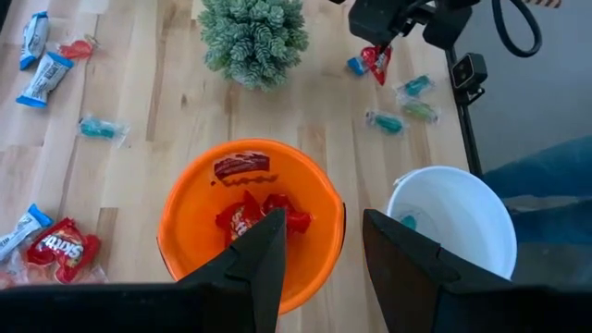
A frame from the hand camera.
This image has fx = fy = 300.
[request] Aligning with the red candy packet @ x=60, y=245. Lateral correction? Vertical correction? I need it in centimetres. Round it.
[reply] left by 29 cm and down by 15 cm
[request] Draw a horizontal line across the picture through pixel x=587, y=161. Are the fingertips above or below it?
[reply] below
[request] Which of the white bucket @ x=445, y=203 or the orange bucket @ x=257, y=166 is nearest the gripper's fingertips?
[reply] the orange bucket
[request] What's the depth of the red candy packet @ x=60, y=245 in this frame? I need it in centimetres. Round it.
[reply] 34 cm
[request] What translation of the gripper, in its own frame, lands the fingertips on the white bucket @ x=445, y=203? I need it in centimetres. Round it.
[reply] right by 18 cm, down by 12 cm and forward by 26 cm
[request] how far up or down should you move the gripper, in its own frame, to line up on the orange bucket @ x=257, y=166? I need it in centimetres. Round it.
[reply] down by 6 cm
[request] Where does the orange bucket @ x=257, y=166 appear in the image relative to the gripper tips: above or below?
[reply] above
